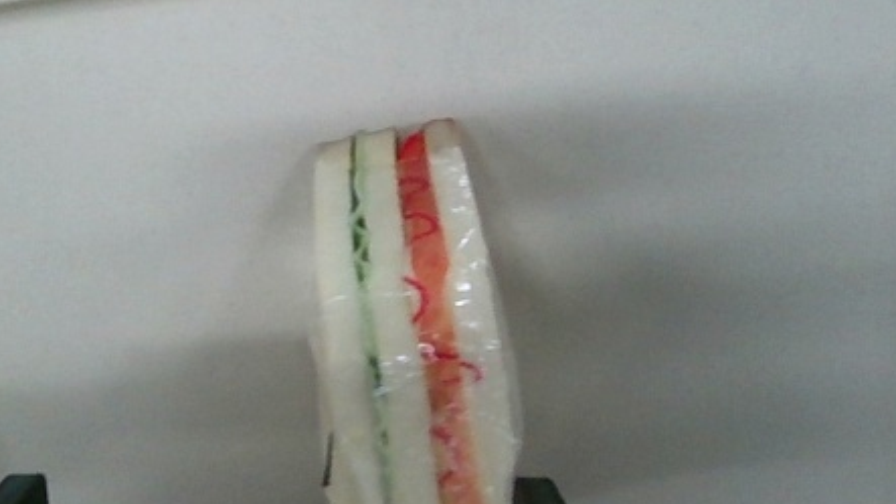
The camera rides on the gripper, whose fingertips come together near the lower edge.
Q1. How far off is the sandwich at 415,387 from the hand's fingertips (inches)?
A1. 2.5 inches

